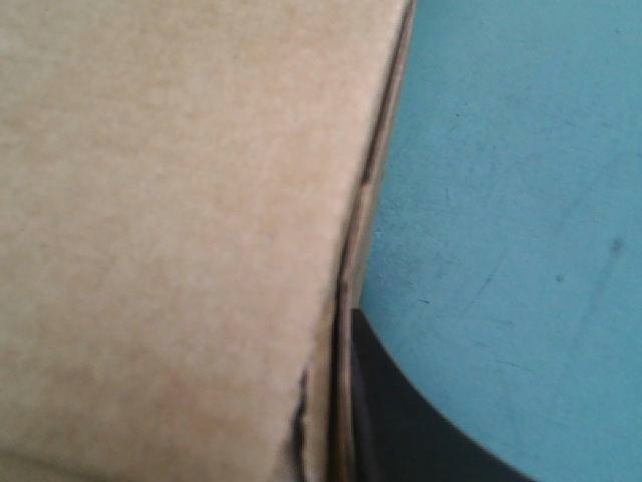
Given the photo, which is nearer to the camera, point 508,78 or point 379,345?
point 379,345

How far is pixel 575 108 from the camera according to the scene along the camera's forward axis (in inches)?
12.10

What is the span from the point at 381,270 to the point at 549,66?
171 millimetres

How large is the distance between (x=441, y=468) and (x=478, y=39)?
1.048ft

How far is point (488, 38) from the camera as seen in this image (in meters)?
0.329

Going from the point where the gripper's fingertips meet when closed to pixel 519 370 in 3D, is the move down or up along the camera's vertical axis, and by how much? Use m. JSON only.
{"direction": "down", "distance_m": 0.048}

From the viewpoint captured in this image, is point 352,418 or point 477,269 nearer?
point 352,418

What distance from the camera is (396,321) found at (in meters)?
0.278

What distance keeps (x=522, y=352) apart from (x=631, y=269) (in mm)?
77

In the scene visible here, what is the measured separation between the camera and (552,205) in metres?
0.290

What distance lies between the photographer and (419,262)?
0.287 meters

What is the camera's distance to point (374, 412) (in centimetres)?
7.8

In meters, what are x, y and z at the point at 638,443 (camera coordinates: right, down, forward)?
(0.159, 0.113, 0.249)

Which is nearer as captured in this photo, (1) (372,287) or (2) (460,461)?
(2) (460,461)

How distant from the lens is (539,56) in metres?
0.321

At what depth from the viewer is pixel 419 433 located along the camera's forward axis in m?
0.071

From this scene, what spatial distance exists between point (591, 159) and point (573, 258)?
63mm

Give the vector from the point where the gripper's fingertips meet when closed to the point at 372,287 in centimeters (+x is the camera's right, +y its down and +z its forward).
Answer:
(2.9, 0.8, 16.3)

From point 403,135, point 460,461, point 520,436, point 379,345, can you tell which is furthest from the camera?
point 403,135

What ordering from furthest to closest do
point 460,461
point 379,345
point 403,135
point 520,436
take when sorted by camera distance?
1. point 403,135
2. point 520,436
3. point 379,345
4. point 460,461

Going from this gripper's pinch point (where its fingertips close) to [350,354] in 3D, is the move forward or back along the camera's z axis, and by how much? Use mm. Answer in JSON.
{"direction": "back", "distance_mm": 26}

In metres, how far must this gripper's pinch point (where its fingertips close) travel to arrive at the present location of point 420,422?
0.049

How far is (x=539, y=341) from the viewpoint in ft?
0.877

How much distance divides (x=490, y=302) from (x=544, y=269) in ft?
0.118

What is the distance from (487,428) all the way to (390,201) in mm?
133

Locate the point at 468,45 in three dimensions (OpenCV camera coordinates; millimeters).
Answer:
(98, -114, 329)

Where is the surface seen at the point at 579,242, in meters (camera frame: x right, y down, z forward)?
(0.146, 0.014, 0.281)
